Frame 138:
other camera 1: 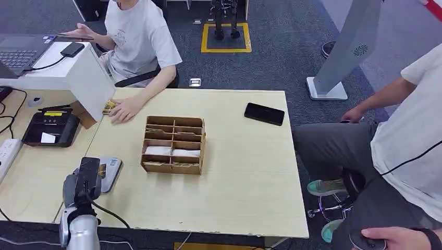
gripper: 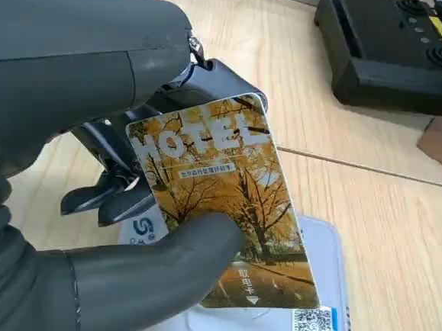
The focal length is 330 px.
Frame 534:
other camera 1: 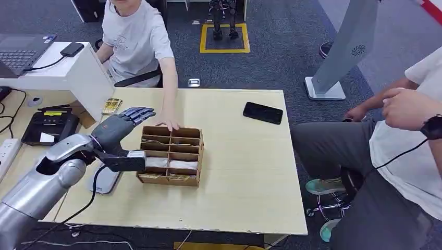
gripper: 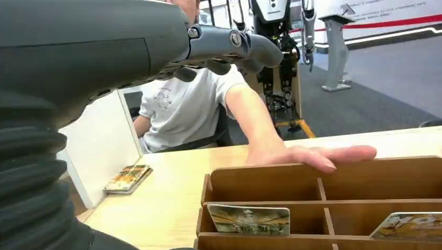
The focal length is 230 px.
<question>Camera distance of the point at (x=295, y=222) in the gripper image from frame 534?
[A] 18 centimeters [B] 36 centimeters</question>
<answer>[A] 18 centimeters</answer>
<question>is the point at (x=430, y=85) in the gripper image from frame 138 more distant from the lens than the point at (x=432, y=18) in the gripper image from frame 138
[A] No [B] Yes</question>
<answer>[A] No</answer>
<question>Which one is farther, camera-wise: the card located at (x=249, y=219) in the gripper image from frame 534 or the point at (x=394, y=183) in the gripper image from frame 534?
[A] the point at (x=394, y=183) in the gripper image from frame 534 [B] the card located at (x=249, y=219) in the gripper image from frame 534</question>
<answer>[A] the point at (x=394, y=183) in the gripper image from frame 534</answer>
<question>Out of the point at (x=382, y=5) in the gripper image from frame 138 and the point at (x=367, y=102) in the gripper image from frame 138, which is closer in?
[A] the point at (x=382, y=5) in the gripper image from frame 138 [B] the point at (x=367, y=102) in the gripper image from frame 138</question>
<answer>[B] the point at (x=367, y=102) in the gripper image from frame 138</answer>
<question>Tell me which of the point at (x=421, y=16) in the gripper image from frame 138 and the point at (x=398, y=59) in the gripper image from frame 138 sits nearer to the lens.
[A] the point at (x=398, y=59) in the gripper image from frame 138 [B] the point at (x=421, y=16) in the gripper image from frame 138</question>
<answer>[A] the point at (x=398, y=59) in the gripper image from frame 138</answer>
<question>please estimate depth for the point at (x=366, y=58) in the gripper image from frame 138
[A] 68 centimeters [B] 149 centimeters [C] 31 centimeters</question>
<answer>[C] 31 centimeters</answer>
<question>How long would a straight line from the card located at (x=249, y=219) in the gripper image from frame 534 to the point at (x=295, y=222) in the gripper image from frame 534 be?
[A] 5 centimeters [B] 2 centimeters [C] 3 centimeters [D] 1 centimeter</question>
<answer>[A] 5 centimeters</answer>
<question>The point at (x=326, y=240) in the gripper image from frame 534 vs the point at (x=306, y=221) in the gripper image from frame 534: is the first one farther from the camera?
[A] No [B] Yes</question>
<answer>[A] No</answer>
